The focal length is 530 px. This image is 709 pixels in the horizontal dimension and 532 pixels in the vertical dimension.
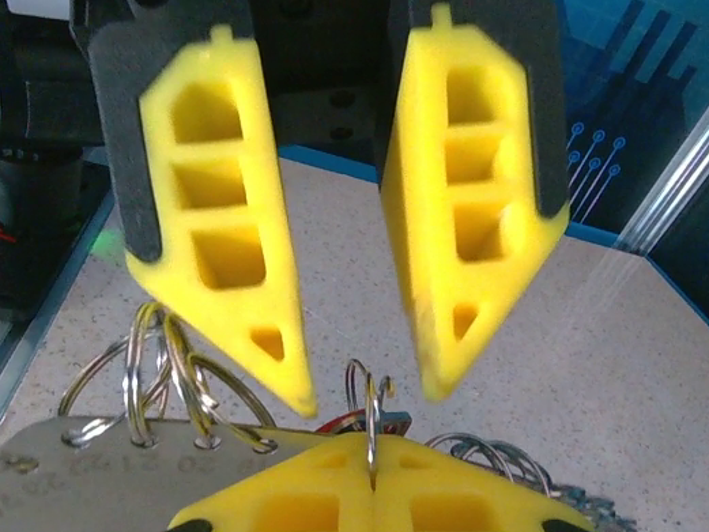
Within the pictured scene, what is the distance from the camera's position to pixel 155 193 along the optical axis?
0.084 meters

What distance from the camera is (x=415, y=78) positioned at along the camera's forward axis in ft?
0.291

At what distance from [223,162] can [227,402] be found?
0.268 m

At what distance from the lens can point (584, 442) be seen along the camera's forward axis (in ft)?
1.330

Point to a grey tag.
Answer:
[38, 504]

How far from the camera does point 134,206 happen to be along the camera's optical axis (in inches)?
3.31

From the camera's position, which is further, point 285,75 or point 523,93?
point 285,75

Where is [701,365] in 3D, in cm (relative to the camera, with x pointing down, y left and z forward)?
(11.0, -38.4, 57.5)

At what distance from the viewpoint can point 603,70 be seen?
700mm

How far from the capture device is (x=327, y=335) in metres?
0.408

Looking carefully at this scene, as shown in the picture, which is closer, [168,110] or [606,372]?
[168,110]

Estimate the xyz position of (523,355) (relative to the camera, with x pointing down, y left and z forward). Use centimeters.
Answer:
(8.0, -15.1, 47.4)

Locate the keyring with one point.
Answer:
(372,425)

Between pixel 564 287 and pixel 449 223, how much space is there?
1.880ft

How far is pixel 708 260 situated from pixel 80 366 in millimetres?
788

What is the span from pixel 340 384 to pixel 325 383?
0.011 metres

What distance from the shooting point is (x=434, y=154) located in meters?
0.088

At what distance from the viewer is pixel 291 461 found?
8.1 centimetres
